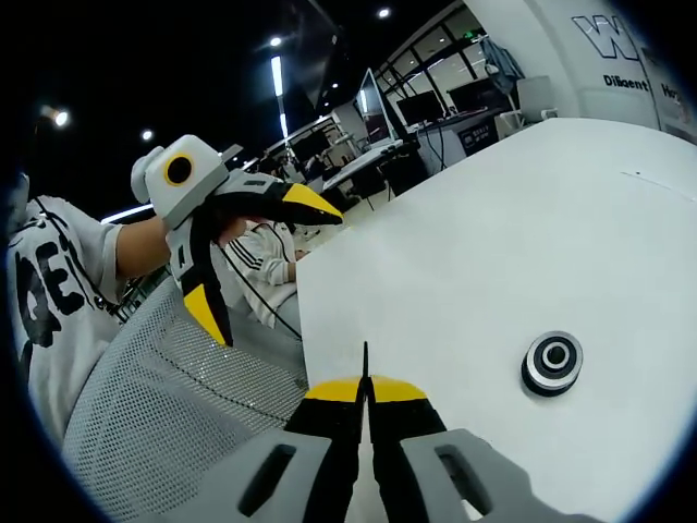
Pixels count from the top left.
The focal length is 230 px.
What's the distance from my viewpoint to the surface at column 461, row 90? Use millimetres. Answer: About 2297 millimetres
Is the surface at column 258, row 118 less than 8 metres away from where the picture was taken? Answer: Yes
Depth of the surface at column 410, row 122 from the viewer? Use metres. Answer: About 2.214 metres
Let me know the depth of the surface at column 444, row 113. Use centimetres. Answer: About 224.8 centimetres
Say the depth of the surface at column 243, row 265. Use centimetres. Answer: About 83.4 centimetres
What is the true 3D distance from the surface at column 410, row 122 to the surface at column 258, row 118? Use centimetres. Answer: About 315.5 centimetres
